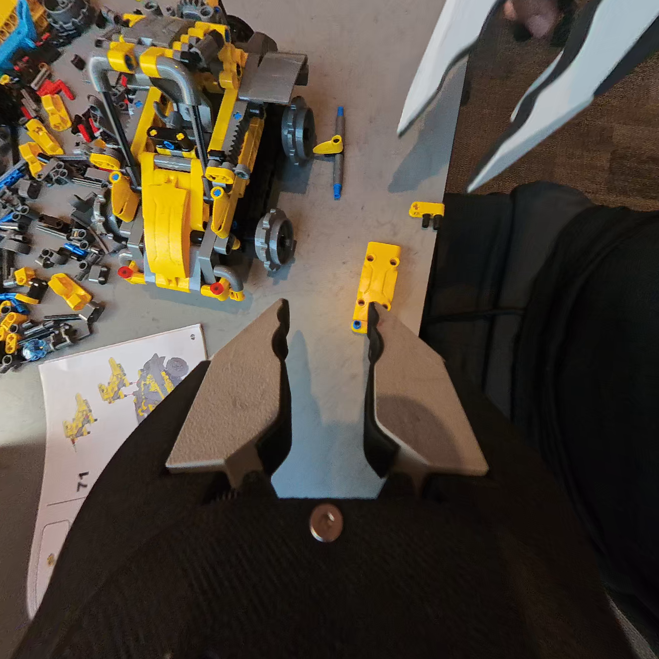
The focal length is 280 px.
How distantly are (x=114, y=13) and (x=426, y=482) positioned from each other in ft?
1.352

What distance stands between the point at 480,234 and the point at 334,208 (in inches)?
7.47

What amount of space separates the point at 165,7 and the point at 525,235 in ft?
1.297

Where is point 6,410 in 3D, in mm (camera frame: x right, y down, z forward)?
(-242, 61, 207)

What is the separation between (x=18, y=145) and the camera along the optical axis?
0.780 ft

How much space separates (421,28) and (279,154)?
159 millimetres

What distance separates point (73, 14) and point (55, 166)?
0.140 metres

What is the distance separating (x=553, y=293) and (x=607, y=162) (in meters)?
1.050

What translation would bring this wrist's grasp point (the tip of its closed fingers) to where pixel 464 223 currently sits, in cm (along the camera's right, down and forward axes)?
(15.5, -10.7, 16.4)

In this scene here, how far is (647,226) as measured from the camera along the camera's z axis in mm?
234

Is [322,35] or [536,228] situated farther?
[536,228]

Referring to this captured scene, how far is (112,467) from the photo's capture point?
0.062 metres

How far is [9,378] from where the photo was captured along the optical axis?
211mm

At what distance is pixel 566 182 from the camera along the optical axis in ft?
2.889

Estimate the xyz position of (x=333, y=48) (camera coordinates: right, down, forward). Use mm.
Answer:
(3, -229, 226)

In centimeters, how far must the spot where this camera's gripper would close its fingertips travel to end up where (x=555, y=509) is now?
11.9

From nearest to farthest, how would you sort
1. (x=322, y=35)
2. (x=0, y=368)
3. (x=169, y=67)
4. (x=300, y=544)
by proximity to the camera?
1. (x=300, y=544)
2. (x=169, y=67)
3. (x=0, y=368)
4. (x=322, y=35)

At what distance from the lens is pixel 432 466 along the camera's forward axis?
6.2 centimetres

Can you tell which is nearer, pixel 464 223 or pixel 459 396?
pixel 459 396

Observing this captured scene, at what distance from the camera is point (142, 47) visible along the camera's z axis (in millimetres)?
129

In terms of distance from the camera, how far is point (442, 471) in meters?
0.062

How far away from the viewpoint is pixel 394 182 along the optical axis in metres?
0.206

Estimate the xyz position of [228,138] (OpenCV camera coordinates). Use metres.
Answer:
(-0.058, -0.110, 0.159)

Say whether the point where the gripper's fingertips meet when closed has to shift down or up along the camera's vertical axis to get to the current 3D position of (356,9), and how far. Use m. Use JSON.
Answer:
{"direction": "up", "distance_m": 0.249}

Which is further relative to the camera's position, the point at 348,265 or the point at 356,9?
the point at 356,9

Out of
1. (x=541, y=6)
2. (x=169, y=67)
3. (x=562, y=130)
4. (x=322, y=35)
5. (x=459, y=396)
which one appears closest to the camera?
(x=459, y=396)

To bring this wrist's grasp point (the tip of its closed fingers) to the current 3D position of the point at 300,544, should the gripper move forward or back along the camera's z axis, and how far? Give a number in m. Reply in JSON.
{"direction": "back", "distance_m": 0.105}
